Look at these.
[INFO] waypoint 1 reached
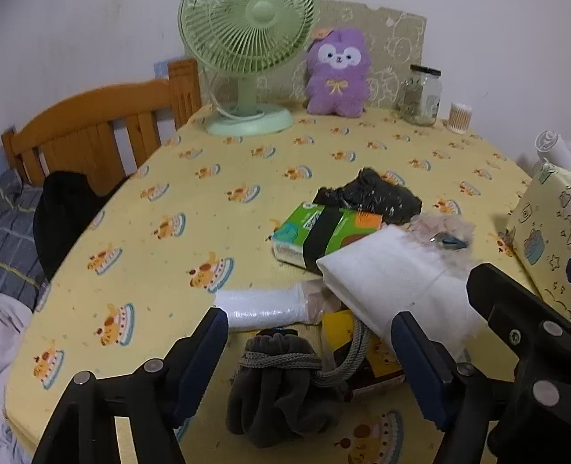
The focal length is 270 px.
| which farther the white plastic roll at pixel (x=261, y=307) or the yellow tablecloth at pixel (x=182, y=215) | The yellow tablecloth |
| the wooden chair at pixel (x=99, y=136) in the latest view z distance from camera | 25.2 inches |
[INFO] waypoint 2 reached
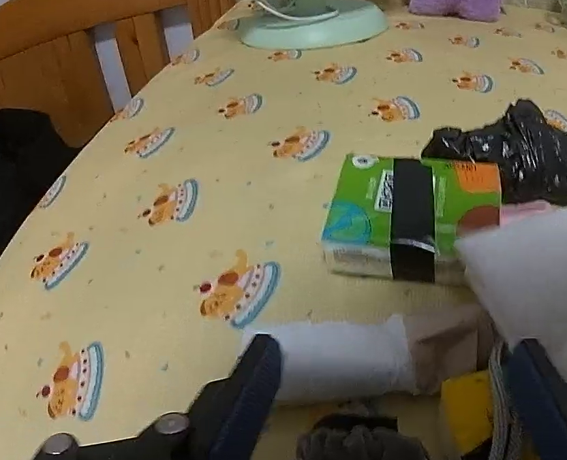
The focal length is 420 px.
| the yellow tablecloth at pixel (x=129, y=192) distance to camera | 9.9 inches |
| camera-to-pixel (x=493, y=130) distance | 7.3 inches |
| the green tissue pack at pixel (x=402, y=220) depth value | 6.4 inches |
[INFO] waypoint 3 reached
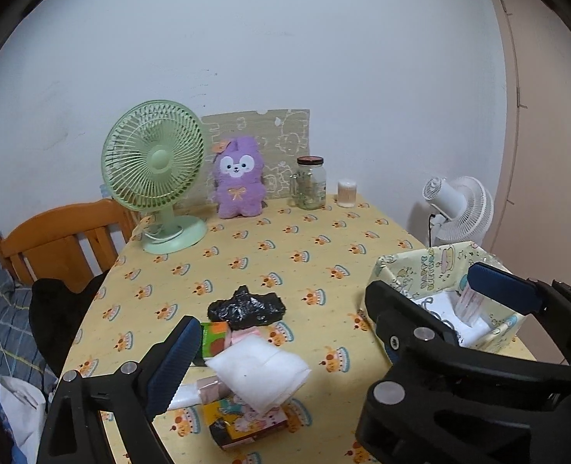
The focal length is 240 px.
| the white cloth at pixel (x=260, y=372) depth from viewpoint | 7.5 inches |
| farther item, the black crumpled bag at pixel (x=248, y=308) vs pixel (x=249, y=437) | The black crumpled bag at pixel (x=248, y=308) |
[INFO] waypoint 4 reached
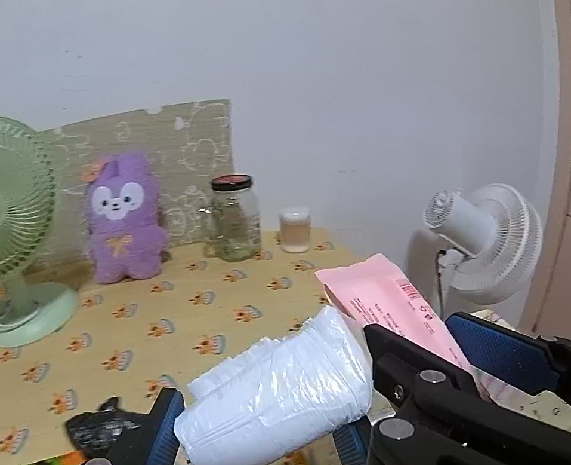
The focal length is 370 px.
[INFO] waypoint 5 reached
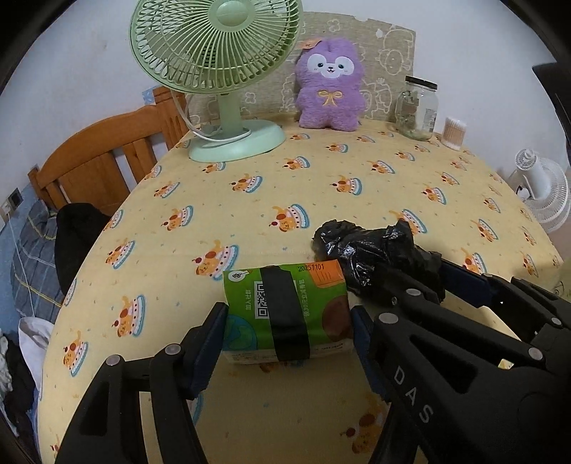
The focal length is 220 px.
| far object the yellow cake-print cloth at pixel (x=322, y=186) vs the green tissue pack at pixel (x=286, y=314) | The yellow cake-print cloth |
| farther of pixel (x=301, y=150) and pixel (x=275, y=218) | Pixel (x=301, y=150) |
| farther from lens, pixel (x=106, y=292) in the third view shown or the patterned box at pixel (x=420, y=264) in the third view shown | Pixel (x=106, y=292) in the third view shown |
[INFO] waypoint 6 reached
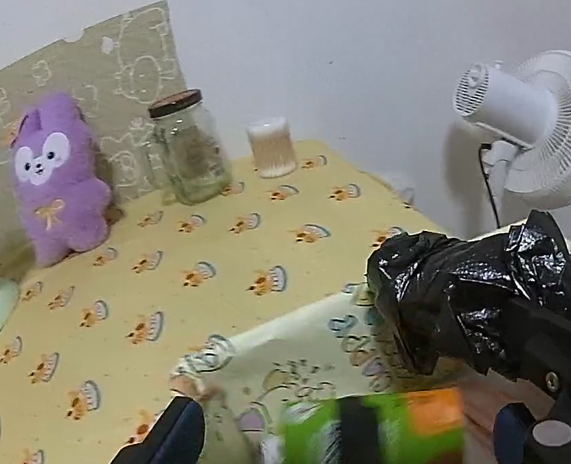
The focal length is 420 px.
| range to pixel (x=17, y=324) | 16.5 inches |
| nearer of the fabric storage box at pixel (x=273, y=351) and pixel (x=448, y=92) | The fabric storage box at pixel (x=273, y=351) |
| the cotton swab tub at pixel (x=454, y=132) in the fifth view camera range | 13.2 inches |
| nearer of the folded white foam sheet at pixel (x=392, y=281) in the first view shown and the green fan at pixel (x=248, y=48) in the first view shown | The folded white foam sheet |
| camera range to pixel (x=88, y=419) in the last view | 10.8 inches |
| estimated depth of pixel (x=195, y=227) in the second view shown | 8.6 inches |
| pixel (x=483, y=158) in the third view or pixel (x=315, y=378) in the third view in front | Pixel (x=315, y=378) in the third view |
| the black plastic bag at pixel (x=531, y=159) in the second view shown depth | 6.9 inches |
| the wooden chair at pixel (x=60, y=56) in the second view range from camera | 27.5 inches |
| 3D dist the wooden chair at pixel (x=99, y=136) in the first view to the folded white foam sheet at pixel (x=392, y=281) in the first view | 34.1 inches |
